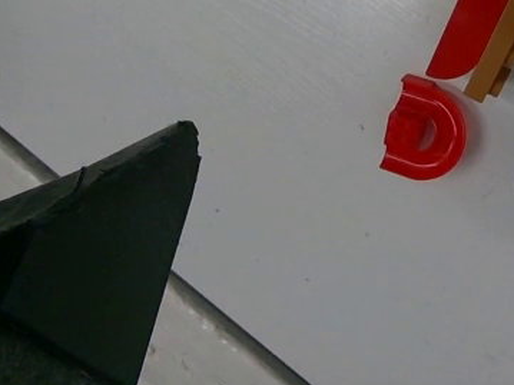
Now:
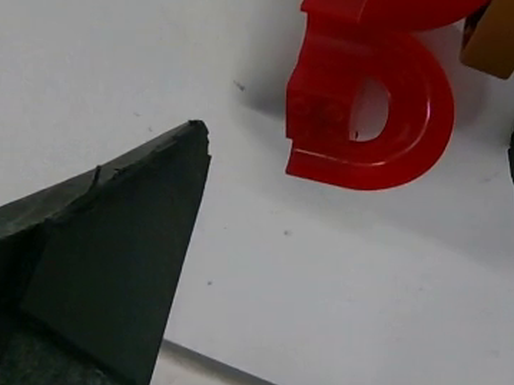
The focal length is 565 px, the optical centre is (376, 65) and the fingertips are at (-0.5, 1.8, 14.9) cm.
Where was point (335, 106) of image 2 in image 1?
[409, 130]
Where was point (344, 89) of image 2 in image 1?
[415, 119]
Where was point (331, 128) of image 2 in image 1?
[406, 142]
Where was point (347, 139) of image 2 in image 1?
[413, 148]
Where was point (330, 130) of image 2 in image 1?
[405, 144]
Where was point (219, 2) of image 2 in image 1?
[362, 79]
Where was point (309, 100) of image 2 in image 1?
[399, 123]
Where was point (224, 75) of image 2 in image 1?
[354, 121]
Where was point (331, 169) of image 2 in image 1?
[403, 167]
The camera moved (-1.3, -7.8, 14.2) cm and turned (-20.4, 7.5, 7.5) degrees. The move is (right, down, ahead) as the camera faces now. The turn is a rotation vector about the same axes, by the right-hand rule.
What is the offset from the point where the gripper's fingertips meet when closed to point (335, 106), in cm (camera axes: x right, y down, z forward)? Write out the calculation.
Same point in image 1: (409, 130)
Lens distortion: small
With the camera's turn undone = (409, 130) rotated by (20.4, -7.5, -7.5) degrees = (329, -74)
Parallax in y = -74 - 106 = -180 px
Pixels from centre = -74 - 65 = -139 px
Depth = (focal length * move down - pixels from centre * move ahead) / parallax = (565 * (-7.8) - (-139) * 14.2) / (-180) = (-4407 - (-1973.8)) / (-180) = -2433.2 / (-180) = 13.5 cm
Right of the camera = (x - centre x) * depth / focal length = (335 - 376) * 13.5 / 565 = -1.0 cm
Down from the camera = (y - centre y) * depth / focal length = (106 - 65) * 13.5 / 565 = 1.0 cm
From the fingertips = (right, down, depth) - fingertips = (-1.0, 1.0, 13.5) - (-0.5, 1.8, 14.9) = (-0.5, -0.8, -1.4) cm
Between the fingers? maybe
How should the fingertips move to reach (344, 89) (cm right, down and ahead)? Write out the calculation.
Same point in image 1: (415, 119)
Lens distortion: small
With the camera's turn undone = (415, 119) rotated by (20.4, -7.5, -7.5) degrees = (334, -86)
Parallax in y = -86 - 89 = -175 px
Pixels from centre = -86 - 65 = -151 px
Depth = (focal length * move down - pixels from centre * move ahead) / parallax = (565 * (-7.8) - (-151) * 14.2) / (-175) = (-4407 - (-2144.2)) / (-175) = -2262.8 / (-175) = 12.9 cm
Right of the camera = (x - centre x) * depth / focal length = (344 - 376) * 12.9 / 565 = -0.7 cm
Down from the camera = (y - centre y) * depth / focal length = (89 - 65) * 12.9 / 565 = 0.5 cm
From the fingertips = (right, down, depth) - fingertips = (-0.7, 0.5, 12.9) - (-0.5, 1.8, 14.9) = (-0.2, -1.3, -2.0) cm
Between the fingers? no
